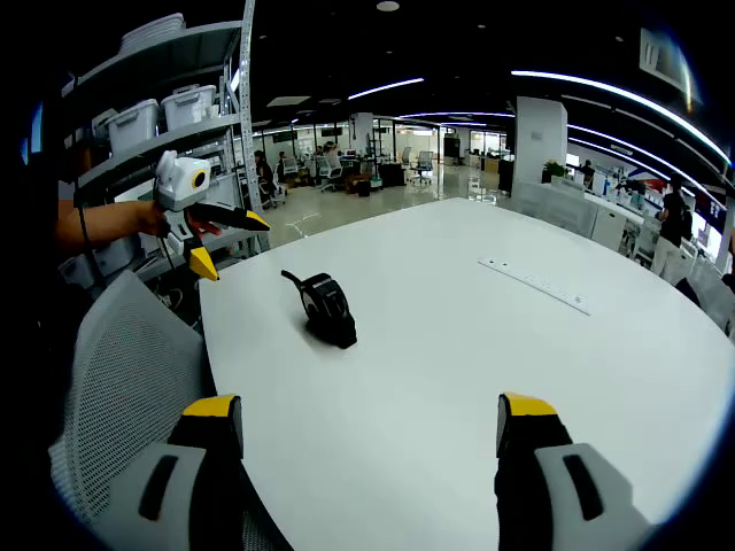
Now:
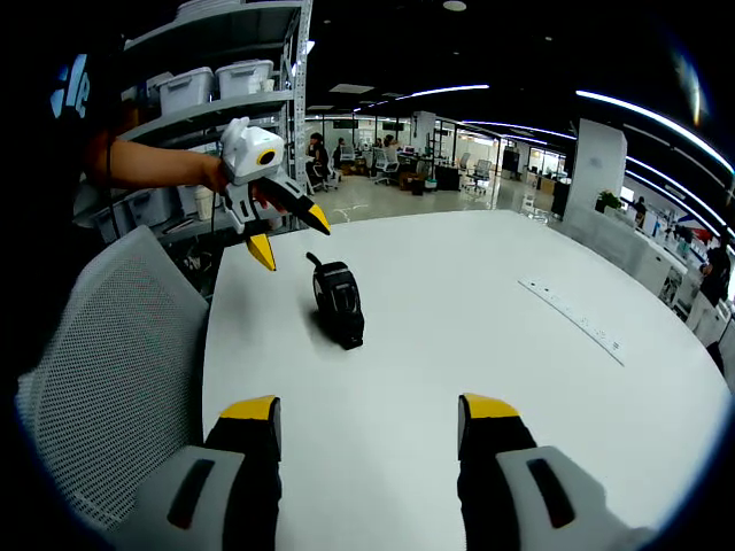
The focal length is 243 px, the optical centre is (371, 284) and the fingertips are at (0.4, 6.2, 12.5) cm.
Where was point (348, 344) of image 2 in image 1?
[345, 345]
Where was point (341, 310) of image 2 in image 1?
[335, 315]
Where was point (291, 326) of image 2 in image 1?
[287, 338]
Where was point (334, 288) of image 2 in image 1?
[325, 297]
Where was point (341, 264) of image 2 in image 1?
[325, 275]
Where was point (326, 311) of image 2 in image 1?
[319, 319]
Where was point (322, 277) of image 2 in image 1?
[311, 289]
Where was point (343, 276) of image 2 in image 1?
[330, 284]
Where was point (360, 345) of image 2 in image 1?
[355, 344]
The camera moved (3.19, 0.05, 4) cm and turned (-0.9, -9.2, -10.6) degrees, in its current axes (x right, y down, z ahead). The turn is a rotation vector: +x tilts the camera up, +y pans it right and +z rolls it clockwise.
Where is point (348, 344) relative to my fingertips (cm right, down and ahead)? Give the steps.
In image 1: (345, 345)
Lens distortion: small
Without the rotation = (345, 345) rotated by (0.9, 9.2, 10.6) degrees = (374, 338)
Disparity in x = 374 - 348 = 26 px
Pixels from centre = 374 - 371 = 3 px
Depth = (focal length * move right - pixels from centre * move ahead) / disparity = (243 * 3.19 - 3 * 4) / 26 = (775.17 - 12) / 26 = 763.17 / 26 = 29.4 cm
Right of the camera: about -2.9 cm
Down from the camera: about 7.5 cm
Offset = (right, down, depth) - fingertips = (-2.9, 7.5, 29.4) - (0.4, 6.2, 12.5) = (-3.3, 1.3, 16.9) cm
Between the fingers? no
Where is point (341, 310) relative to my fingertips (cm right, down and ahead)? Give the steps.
In image 1: (335, 315)
Lens distortion: small
Without the rotation = (335, 315) rotated by (0.9, 9.2, 10.6) degrees = (369, 307)
Disparity in x = 369 - 341 = 28 px
Pixels from centre = 369 - 371 = -2 px
Depth = (focal length * move right - pixels from centre * move ahead) / disparity = (243 * 3.19 - (-2) * 4) / 28 = (775.17 - (-8)) / 28 = 783.17 / 28 = 28.0 cm
Right of the camera = (x - centre x) * depth / focal length = (341 - 371) * 28.0 / 243 = -3.5 cm
Down from the camera = (y - centre y) * depth / focal length = (310 - 284) * 28.0 / 243 = 3.0 cm
Offset = (right, down, depth) - fingertips = (-3.5, 3.0, 28.0) - (0.4, 6.2, 12.5) = (-3.9, -3.2, 15.5) cm
Between the fingers? no
